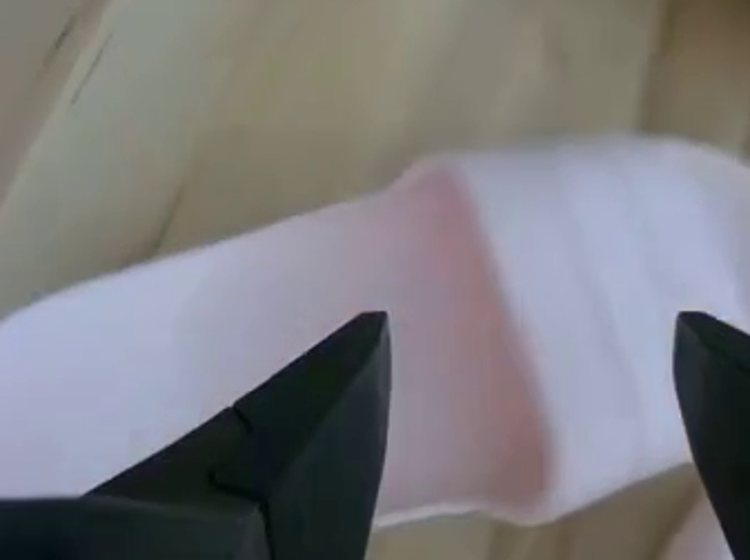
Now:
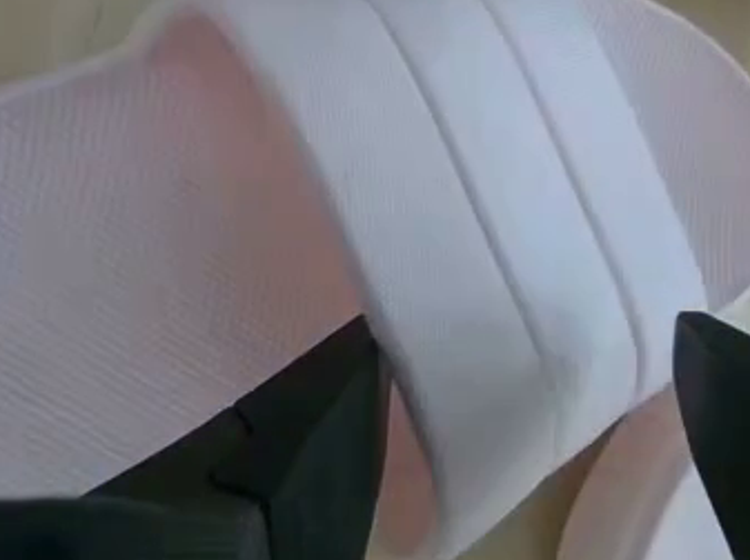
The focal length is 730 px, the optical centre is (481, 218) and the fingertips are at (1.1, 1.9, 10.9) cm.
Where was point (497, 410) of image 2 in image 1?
[607, 419]
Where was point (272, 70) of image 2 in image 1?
[482, 206]
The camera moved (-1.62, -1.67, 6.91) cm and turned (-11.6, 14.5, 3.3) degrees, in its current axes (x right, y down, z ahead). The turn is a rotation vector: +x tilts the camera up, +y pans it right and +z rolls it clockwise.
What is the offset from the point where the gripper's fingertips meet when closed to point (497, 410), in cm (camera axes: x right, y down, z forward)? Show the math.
Match in image 1: (607, 419)
Lens distortion: small
With the camera's turn undone = (607, 419) rotated by (11.6, -14.5, -3.3) degrees = (426, 262)
Parallax in y = 262 − 410 = -148 px
Pixels from centre = 262 − 218 = 44 px
Depth = (focal length × move down − pixels from centre × move ahead) ÷ parallax = (730 × (-1.67) − 44 × 6.91) ÷ (-148) = (-1219.1 − 304.04) ÷ (-148) = -1523.14 ÷ (-148) = 10.3 cm
Right of the camera = (x − centre x) × depth ÷ focal length = (497 − 481) × 10.3 ÷ 730 = 0.2 cm
Down from the camera = (y − centre y) × depth ÷ focal length = (410 − 218) × 10.3 ÷ 730 = 2.7 cm
From the fingertips = (right, down, depth) − fingertips = (0.2, 2.7, 10.3) − (1.1, 1.9, 10.9) = (-0.9, 0.8, -0.6) cm
Would the fingertips close on that exact spot? yes
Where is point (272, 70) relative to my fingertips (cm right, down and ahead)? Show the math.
Match in image 1: (482, 206)
Lens distortion: small, but there's too little parallax to triangulate reliably
Depth ≈ 10.5 cm
Right of the camera = (x − centre x) × depth ÷ focal length = (272 − 481) × 10.5 ÷ 730 = -3.0 cm
Down from the camera = (y − centre y) × depth ÷ focal length = (70 − 218) × 10.5 ÷ 730 = -2.1 cm
From the fingertips = (right, down, depth) − fingertips = (-3.0, -2.1, 10.5) − (1.1, 1.9, 10.9) = (-4.1, -4.0, -0.4) cm
Would the fingertips close on that exact spot? no
